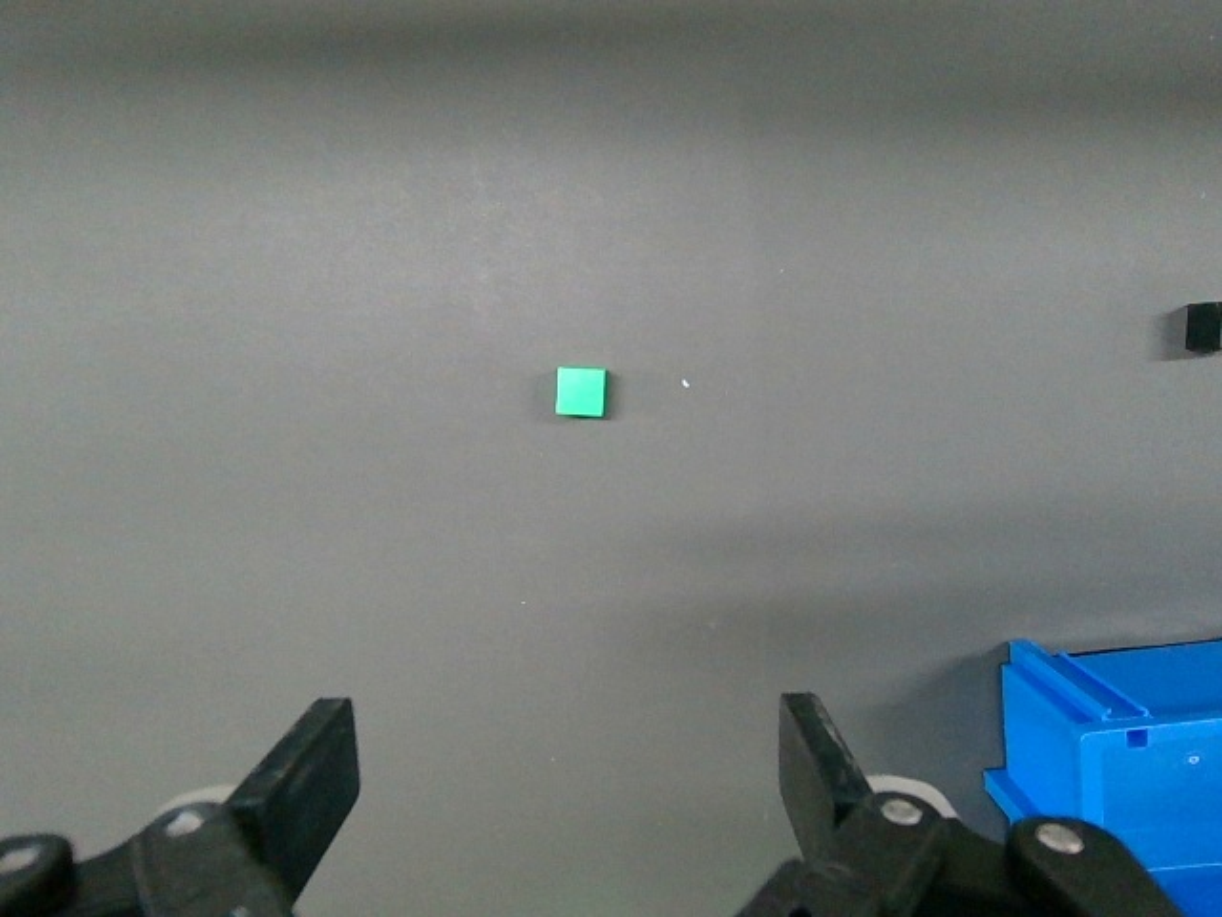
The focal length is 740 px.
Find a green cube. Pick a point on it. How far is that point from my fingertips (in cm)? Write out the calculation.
Where the fingertips would meet: pixel (570, 746), depth: about 16.4 cm
Green cube: pixel (579, 386), depth: about 56.0 cm
Ahead = object depth - fingertip depth = 56.0 - 16.4 = 39.6 cm
Right of the fingertips: about -1.8 cm
Down from the fingertips: about -12.3 cm
Distance = sqrt(ahead^2 + right^2 + down^2) = sqrt(39.6^2 + (-1.8)^2 + (-12.3)^2) = 41.5 cm
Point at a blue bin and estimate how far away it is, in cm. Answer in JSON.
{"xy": [1114, 734], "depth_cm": 46.8}
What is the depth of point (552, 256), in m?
0.58
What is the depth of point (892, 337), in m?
0.58
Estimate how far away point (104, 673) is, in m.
0.64
